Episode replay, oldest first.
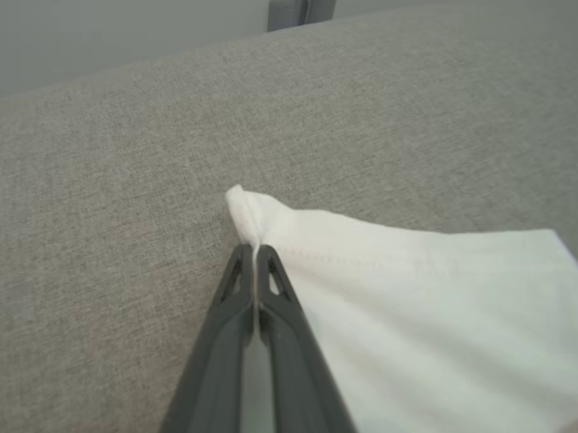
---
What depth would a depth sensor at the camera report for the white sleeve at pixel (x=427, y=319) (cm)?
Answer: 10.6 cm or so.
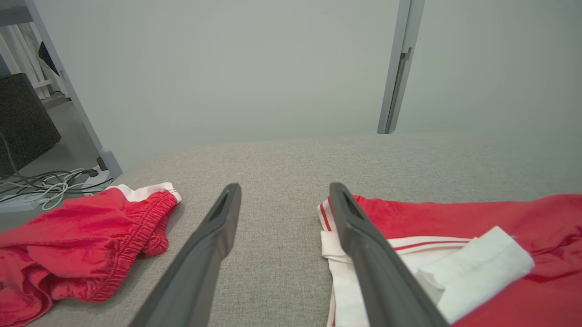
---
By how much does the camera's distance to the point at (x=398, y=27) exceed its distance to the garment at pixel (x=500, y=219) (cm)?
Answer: That's about 37.4 cm.
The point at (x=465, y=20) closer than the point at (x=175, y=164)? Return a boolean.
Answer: False
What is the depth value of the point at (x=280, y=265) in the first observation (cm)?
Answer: That's 9.1 cm.
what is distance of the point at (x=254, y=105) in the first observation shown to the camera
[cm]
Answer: Approximately 14.7 cm.
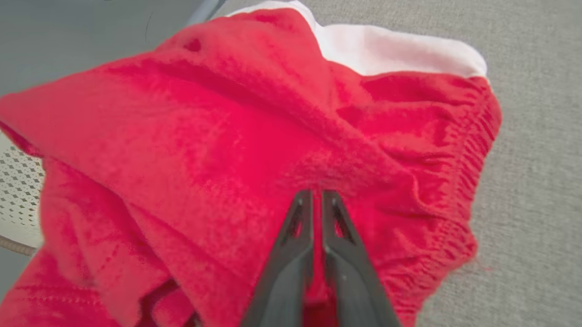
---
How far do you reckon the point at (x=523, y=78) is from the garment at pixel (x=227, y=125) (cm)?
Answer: I get 15.6 cm.
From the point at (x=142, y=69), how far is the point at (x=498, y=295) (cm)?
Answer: I'd say 16.1 cm.
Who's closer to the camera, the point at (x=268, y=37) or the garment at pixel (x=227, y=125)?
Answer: That's the garment at pixel (x=227, y=125).
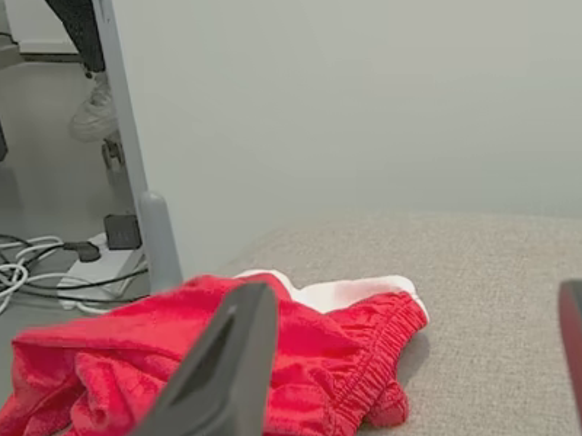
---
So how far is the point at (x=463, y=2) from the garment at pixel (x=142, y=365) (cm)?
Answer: Somewhere around 59.4 cm.
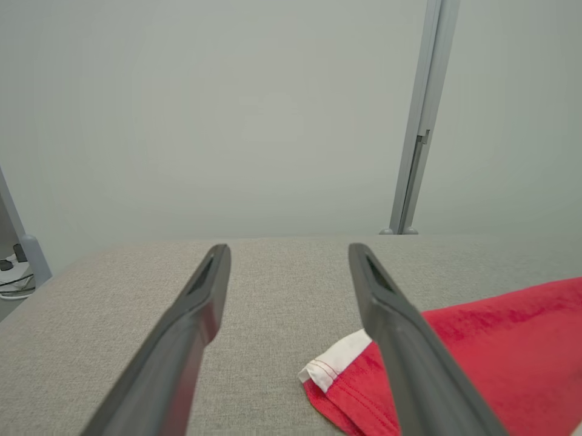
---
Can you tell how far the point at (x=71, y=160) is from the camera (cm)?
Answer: Roughly 68.9 cm.
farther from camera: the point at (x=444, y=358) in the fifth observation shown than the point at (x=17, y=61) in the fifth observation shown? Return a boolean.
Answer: False
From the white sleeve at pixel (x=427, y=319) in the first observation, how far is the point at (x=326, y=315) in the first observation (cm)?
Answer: It comes to 3.4 cm.
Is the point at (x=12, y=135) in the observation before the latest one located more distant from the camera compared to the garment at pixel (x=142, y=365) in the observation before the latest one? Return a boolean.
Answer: True
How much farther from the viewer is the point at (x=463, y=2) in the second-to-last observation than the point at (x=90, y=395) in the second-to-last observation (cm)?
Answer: Something like 45.1 cm.
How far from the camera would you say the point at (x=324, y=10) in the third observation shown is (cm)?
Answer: Estimated at 20.3 cm.
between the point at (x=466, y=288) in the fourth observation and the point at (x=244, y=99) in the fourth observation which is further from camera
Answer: That would be the point at (x=244, y=99) in the fourth observation.
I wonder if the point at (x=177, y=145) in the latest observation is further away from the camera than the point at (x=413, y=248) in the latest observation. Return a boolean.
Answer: True
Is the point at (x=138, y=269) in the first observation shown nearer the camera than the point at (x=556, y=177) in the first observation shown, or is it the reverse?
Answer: That would be the point at (x=138, y=269) in the first observation shown.
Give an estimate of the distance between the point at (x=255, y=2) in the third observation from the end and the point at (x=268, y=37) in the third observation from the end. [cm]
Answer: Estimated: 12.0 cm.
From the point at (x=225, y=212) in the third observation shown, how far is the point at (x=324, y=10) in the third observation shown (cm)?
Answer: Estimated: 16.4 cm.
